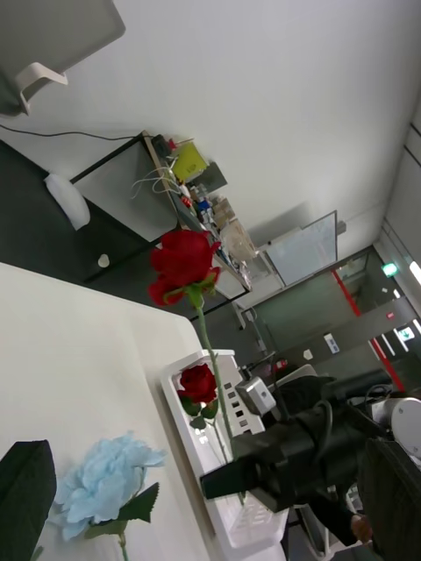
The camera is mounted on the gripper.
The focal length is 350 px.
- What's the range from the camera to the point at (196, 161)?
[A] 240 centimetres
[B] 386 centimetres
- A
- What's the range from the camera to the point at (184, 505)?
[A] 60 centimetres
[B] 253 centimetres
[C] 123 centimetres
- A
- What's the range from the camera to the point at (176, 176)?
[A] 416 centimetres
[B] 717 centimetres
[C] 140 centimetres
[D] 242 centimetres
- D
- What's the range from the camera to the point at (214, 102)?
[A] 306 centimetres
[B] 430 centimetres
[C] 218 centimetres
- C
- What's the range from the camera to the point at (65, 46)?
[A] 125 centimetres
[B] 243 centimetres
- A
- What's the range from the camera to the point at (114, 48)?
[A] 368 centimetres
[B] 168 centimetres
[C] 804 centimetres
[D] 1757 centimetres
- B
